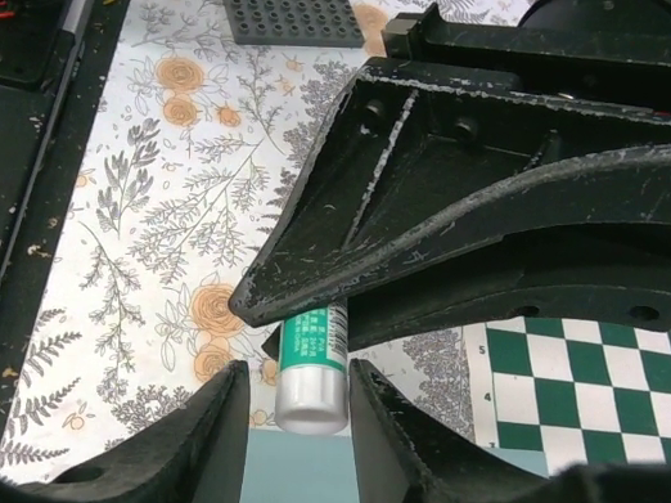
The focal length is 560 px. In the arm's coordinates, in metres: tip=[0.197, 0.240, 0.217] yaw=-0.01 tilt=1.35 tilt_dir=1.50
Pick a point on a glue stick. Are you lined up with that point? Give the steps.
Glue stick: pixel (313, 376)
Where the gripper would land, going straight down: (297, 373)
Gap right in the picture ≈ 0.003 m
Gap up in the picture ≈ -0.003 m
Picture right, in the arm's axes = (cos(yaw), sin(yaw)) = (cos(-0.01), sin(-0.01)) = (1.000, -0.010)
Picture up, in the arm's axes = (-sin(yaw), cos(yaw)) = (0.010, 1.000)
Move = gap right * picture right + gap up * picture up = 0.003 * (1.000, -0.010) + (-0.003) * (0.010, 1.000) = (0.003, -0.003) m
Target = tip + move = (0.197, 0.240) + (0.003, -0.003) = (0.200, 0.237) m
Length of the move = sqrt(0.003^2 + (-0.003)^2) = 0.004 m
Lined up (within 0.02 m)? 0.004 < 0.02, so yes
